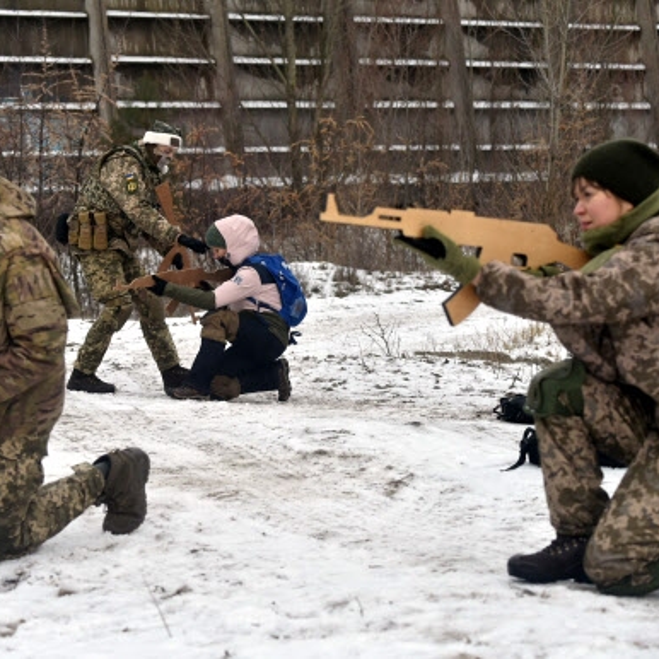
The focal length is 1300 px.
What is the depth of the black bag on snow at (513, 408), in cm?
732.4
